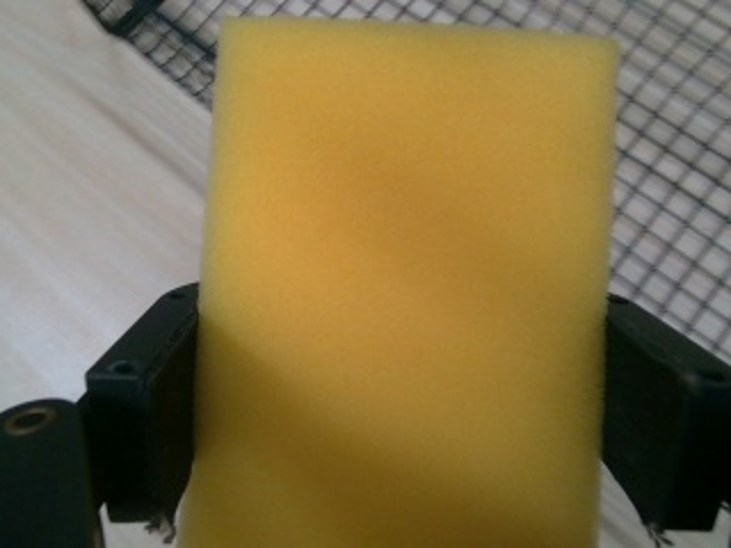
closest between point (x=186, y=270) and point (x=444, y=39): point (x=444, y=39)
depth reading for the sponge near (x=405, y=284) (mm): 81
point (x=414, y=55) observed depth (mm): 82
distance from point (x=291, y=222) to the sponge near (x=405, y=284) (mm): 21
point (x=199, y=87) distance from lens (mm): 248
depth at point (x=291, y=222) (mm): 81
